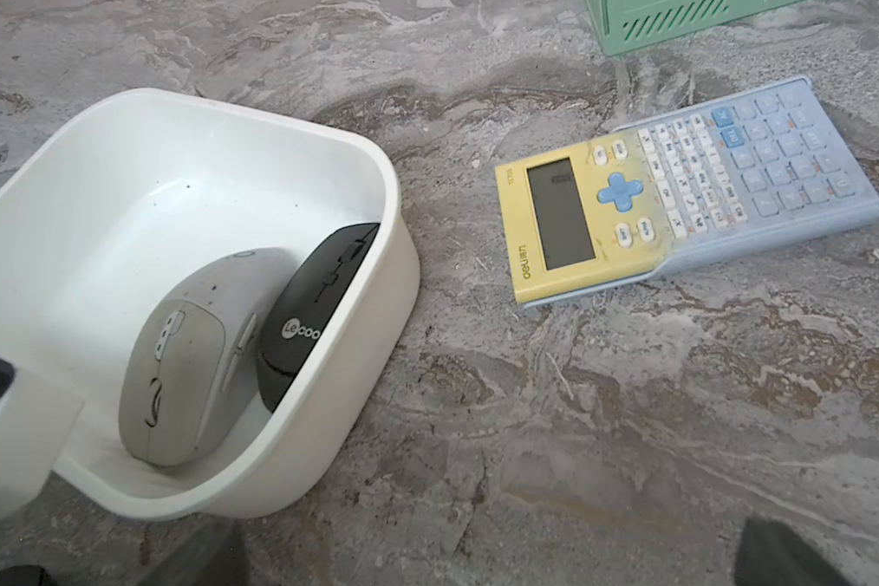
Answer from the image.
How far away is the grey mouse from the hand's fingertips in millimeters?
221
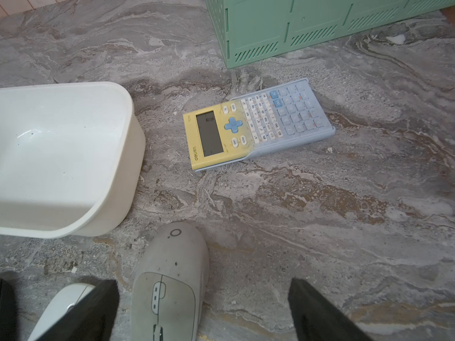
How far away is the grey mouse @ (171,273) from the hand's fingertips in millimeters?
84
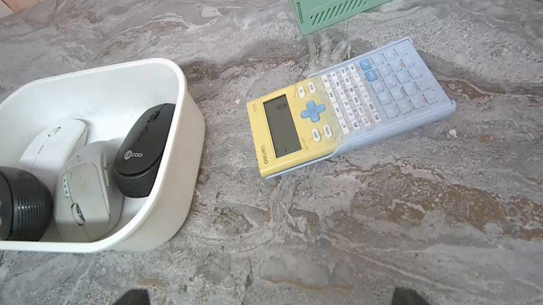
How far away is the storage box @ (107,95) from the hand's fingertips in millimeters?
302
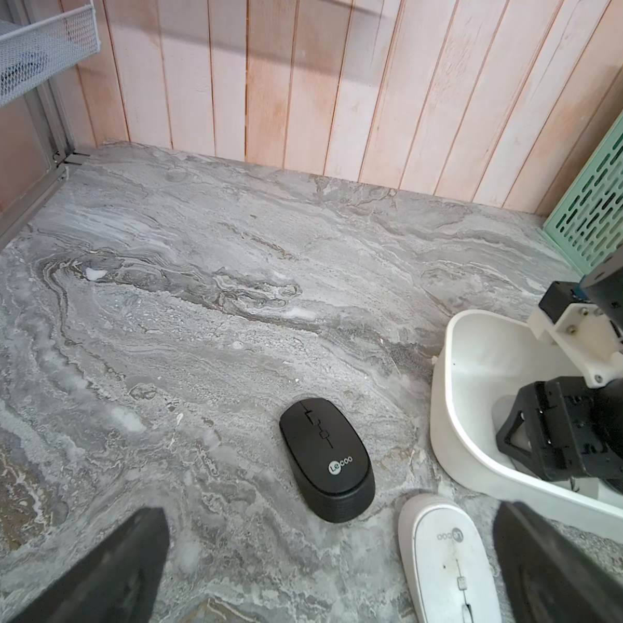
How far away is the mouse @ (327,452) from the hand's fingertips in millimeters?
174
